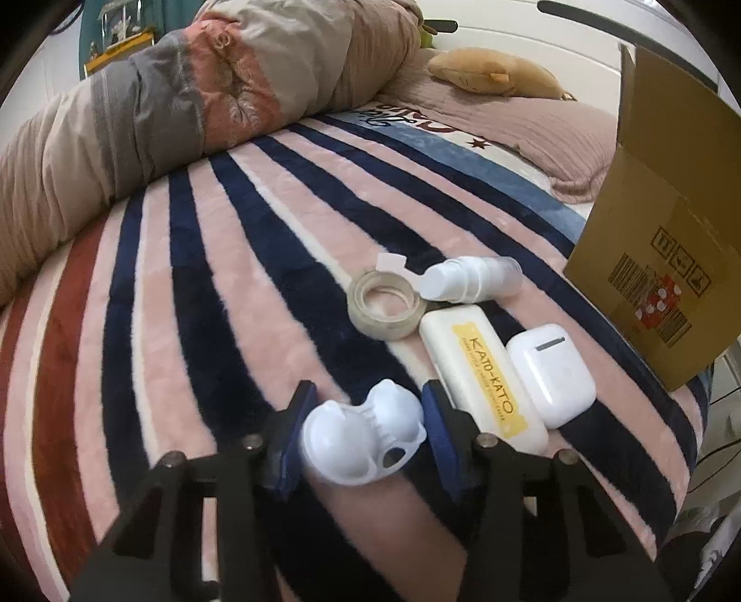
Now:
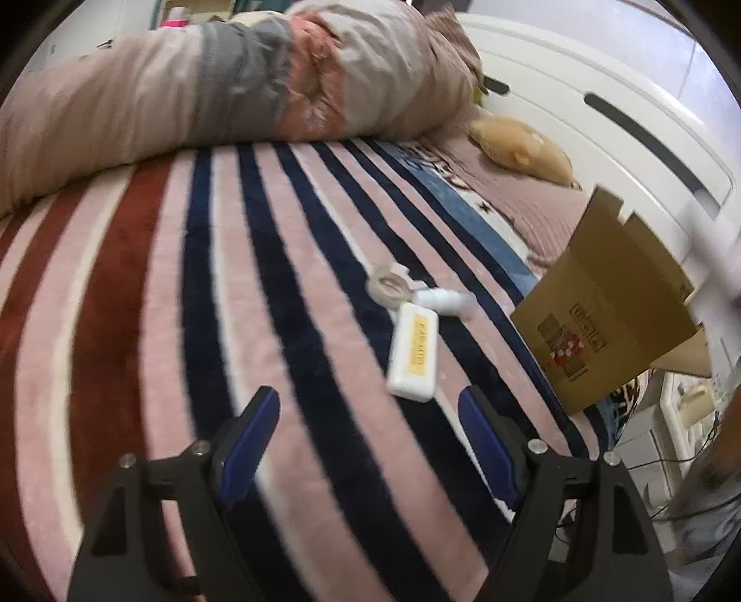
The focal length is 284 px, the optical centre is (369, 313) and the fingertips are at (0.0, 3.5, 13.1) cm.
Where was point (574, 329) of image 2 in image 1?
[664, 268]
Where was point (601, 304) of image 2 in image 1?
[695, 221]
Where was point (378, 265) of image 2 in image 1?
[350, 259]
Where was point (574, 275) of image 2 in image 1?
[644, 187]
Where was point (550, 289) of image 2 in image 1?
[612, 218]
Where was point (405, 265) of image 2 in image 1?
[396, 250]
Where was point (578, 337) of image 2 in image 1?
[672, 280]
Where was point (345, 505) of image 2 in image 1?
out of view
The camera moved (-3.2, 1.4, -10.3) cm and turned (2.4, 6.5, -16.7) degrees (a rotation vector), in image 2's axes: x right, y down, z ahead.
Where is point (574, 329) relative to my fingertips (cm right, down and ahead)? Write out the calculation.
Same point in image 1: (664, 268)
Lens distortion: too large to triangulate
Depth: about 21.9 cm
Right of the camera: about 19.6 cm
Down from the camera: about 1.5 cm
From the fingertips = (right, down, depth) - fingertips = (19.6, 1.5, 21.9) - (0.0, 3.5, 13.1) = (19.6, -2.0, 8.8) cm
Between the fingers? no
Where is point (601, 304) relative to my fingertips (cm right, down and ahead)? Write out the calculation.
Same point in image 1: (695, 221)
Lens distortion: too large to triangulate
Depth: about 18.9 cm
Right of the camera: about 20.5 cm
Down from the camera: about -0.8 cm
From the fingertips = (right, down, depth) - fingertips = (20.5, -0.8, 18.9) - (0.0, 3.5, 13.1) = (20.5, -4.3, 5.8) cm
Between the fingers? no
